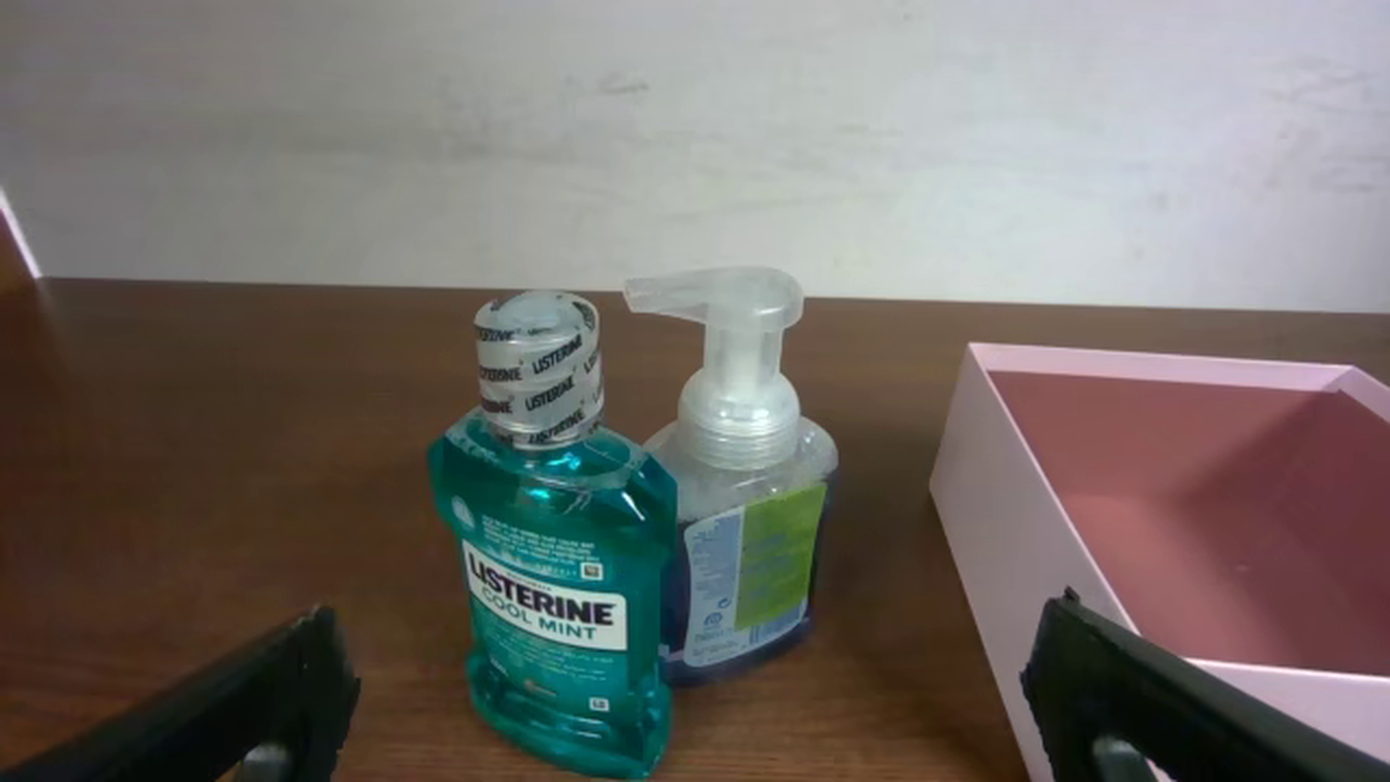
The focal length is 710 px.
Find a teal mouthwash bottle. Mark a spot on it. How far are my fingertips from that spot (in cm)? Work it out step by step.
Where the fingertips would meet: at (689, 641), depth ≈ 9.5 cm
Teal mouthwash bottle: at (552, 492), depth ≈ 18.6 cm
Forward = object depth - fingertip depth = 18.6 - 9.5 = 9.1 cm
Right of the fingertips ≈ -3.7 cm
Down from the fingertips ≈ -0.7 cm
Total distance = √(forward² + right² + down²) = √(9.1² + (-3.7)² + (-0.7)²) = 9.8 cm
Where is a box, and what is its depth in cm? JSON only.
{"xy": [1160, 481], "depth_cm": 38.4}
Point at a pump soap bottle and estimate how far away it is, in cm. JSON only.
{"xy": [750, 457], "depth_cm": 23.1}
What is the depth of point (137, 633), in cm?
30.0
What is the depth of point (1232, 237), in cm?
60.4
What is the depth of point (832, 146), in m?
0.56
